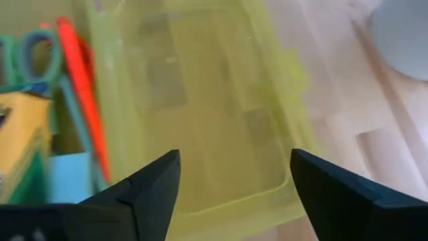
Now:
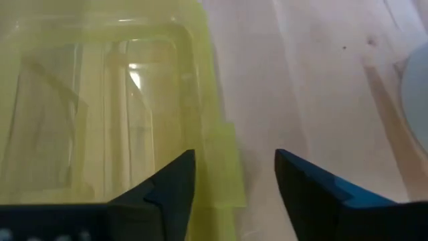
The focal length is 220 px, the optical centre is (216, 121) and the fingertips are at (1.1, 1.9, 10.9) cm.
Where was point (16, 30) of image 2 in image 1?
[119, 7]
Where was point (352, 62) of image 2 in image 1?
[342, 17]
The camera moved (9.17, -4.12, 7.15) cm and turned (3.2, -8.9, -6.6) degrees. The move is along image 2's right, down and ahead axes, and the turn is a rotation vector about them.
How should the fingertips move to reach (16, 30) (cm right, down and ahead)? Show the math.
Same point in image 1: (119, 7)
Lens distortion: small
Without the rotation = (119, 7) rotated by (-3.2, 8.9, 6.6) degrees = (171, 20)
Shift in x = 171 − 16 = 155 px
Pixels from centre = 171 − 216 = -45 px
Depth = (focal length × move right − pixels from centre × move ahead) ÷ shift = (220 × 9.17 − (-45) × 7.15) ÷ 155 = (2017.4 − (-321.75)) ÷ 155 = 2339.15 ÷ 155 = 15.1 cm
Right of the camera ≈ -13.9 cm
Down from the camera ≈ -6.4 cm
Offset = (right, down, depth) − fingertips = (-13.9, -6.4, 15.1) − (1.1, 1.9, 10.9) = (-15.0, -8.3, 4.2) cm
Between the fingers? no
